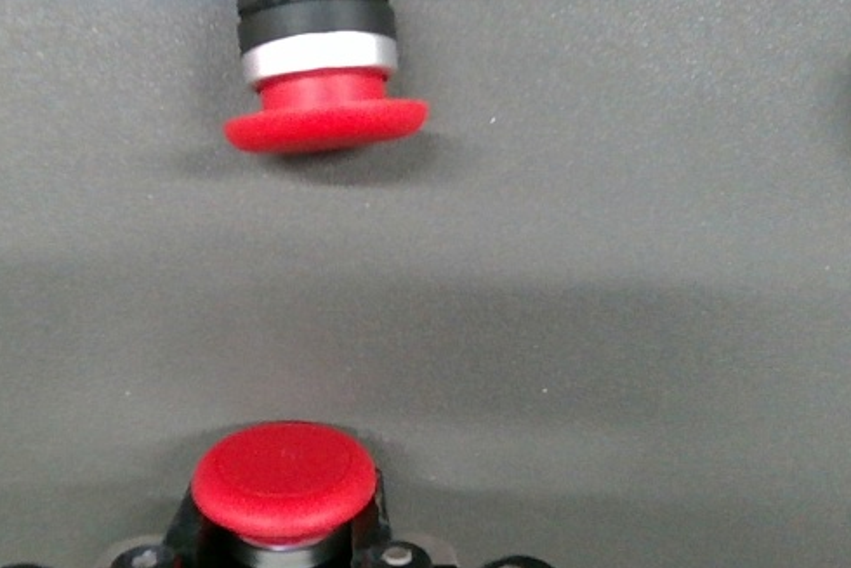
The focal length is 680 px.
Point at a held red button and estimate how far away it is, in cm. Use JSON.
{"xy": [283, 482], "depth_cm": 13.7}
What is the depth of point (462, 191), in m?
0.152
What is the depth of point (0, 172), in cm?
14.9
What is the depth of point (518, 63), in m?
0.146
